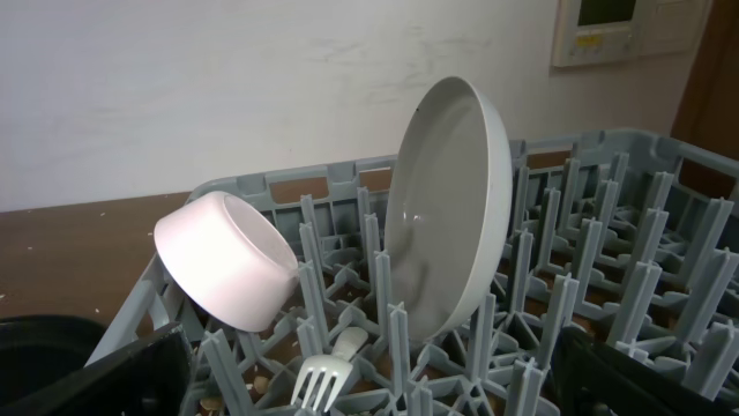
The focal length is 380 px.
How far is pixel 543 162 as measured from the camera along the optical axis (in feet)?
1.440

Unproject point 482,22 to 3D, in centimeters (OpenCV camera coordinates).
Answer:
(16.8, -26.8, 54.0)

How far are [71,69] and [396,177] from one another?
0.509 meters

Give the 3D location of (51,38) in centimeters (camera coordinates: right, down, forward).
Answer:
(-42.9, -23.0, 50.7)

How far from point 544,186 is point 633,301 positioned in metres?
0.216

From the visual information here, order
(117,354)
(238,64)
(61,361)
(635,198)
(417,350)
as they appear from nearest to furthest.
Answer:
(117,354)
(417,350)
(61,361)
(635,198)
(238,64)

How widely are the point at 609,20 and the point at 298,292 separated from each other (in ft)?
1.901

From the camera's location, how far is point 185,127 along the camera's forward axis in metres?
0.579

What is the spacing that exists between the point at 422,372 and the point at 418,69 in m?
0.439

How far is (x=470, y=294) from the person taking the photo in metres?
0.203

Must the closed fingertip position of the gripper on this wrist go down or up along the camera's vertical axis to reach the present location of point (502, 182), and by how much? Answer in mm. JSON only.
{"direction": "up", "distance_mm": 49}

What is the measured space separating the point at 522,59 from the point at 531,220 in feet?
0.949

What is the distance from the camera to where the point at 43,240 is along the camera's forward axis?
1.709ft

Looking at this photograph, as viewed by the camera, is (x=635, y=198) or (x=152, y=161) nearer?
(x=635, y=198)

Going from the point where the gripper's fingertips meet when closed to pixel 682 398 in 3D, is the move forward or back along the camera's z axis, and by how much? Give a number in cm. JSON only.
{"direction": "back", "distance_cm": 3.5}

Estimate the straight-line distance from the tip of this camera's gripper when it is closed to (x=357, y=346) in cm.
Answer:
21.2

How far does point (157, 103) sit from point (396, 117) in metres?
0.363

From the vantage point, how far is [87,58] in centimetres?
52.1

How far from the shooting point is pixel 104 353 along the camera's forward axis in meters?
0.201

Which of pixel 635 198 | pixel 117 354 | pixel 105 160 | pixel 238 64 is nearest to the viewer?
pixel 117 354

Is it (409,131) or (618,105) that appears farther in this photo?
(618,105)

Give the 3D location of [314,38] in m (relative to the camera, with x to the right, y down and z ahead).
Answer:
(-0.073, -0.241, 0.533)

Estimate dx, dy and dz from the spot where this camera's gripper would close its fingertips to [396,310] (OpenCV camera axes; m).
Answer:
(0.019, 0.027, 0.132)

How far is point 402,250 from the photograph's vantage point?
1.095ft

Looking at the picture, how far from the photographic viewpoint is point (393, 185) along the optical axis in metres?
0.357

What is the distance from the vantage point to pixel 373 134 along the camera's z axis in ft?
1.999

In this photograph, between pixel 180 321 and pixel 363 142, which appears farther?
pixel 363 142
